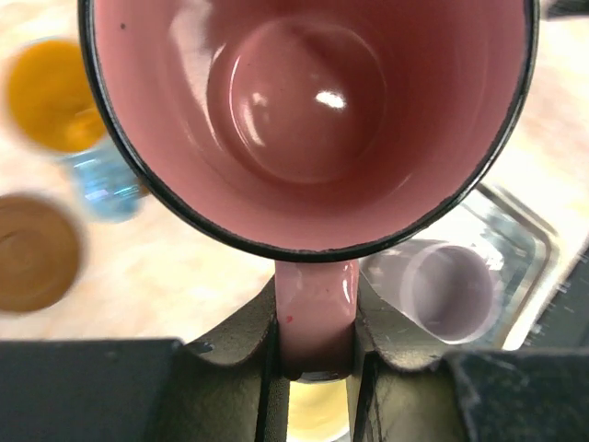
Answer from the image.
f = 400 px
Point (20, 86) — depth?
around 11.7 inches
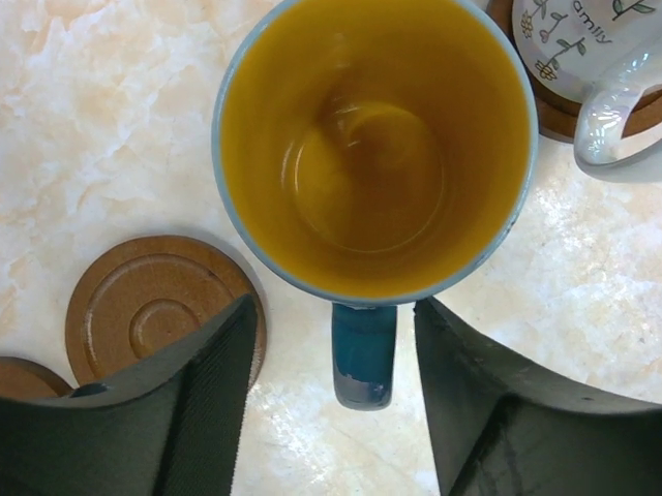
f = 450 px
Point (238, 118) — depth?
around 4.8 inches
